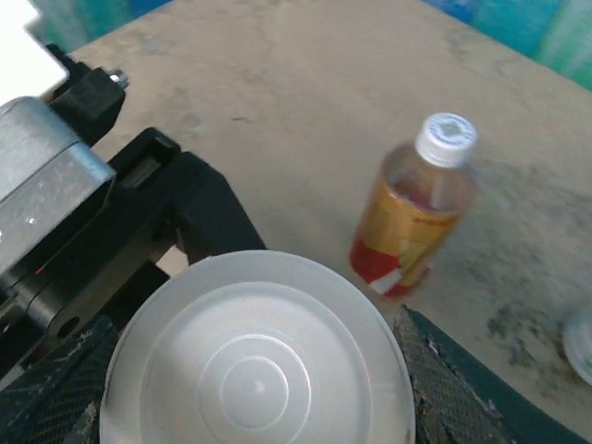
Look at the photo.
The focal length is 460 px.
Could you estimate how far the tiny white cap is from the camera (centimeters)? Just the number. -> 27.0
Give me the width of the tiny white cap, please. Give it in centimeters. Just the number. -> 3.1
